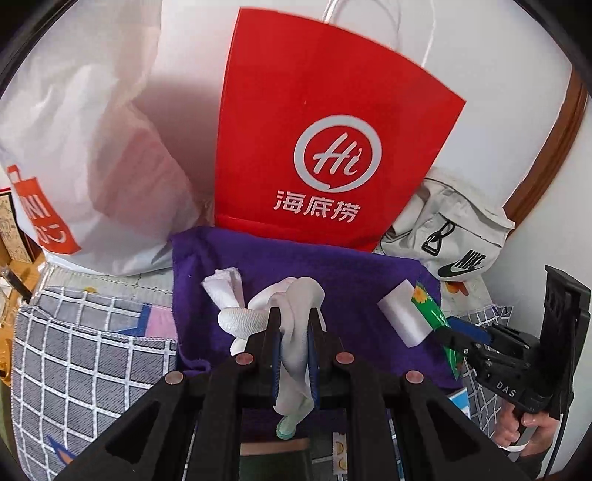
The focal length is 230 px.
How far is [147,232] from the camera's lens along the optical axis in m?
0.184

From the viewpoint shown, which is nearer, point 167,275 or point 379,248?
point 167,275

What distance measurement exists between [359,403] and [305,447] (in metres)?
0.124

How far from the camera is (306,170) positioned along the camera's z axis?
0.680 ft

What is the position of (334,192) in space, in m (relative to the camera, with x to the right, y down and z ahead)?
(0.045, -0.068, 0.230)

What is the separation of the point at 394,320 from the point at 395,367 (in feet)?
0.206

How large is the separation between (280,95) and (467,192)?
0.295 m

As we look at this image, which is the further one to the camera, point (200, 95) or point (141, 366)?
point (200, 95)

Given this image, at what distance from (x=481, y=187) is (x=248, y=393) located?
596mm

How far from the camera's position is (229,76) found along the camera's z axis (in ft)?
0.429

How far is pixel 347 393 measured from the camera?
64 millimetres

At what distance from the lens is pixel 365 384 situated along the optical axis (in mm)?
61

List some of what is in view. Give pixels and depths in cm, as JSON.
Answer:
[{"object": "red Haidilao paper bag", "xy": [333, 148], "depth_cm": 18.9}, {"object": "purple towel", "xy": [333, 274], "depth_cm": 30.0}, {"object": "white glove", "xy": [296, 333], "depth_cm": 10.7}]

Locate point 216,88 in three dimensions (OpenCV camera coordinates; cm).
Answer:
(-9.2, -20.4, 21.0)

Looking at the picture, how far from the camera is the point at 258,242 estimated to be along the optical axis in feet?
0.869

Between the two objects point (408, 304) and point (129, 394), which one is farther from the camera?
point (408, 304)

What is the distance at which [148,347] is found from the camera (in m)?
0.186

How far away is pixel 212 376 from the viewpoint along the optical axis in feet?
0.213
